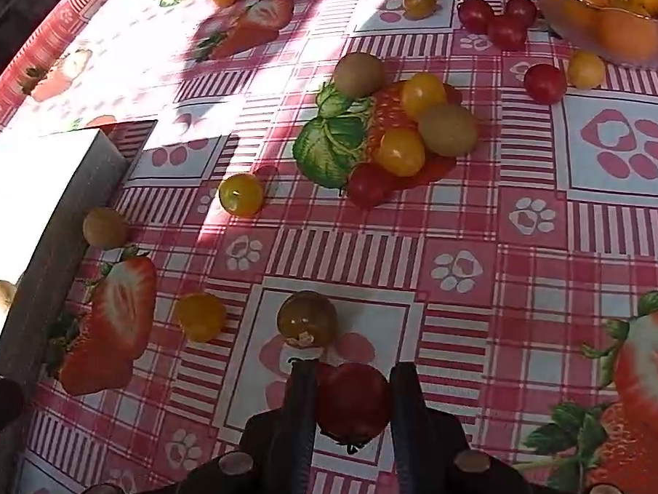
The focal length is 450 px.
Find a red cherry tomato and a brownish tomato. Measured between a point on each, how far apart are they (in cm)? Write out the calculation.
Red cherry tomato: pixel (351, 401), depth ≈ 10.5 cm
Brownish tomato: pixel (306, 317), depth ≈ 15.9 cm
Difference across the image ≈ 2.2 cm
Depth difference = 15.9 − 10.5 = 5.4 cm
Distance = √(difference across the image² + depth difference²) = √(2.2² + 5.4²) = 5.8 cm
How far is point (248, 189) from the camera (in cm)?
20.1
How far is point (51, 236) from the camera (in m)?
0.210
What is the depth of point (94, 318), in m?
0.213
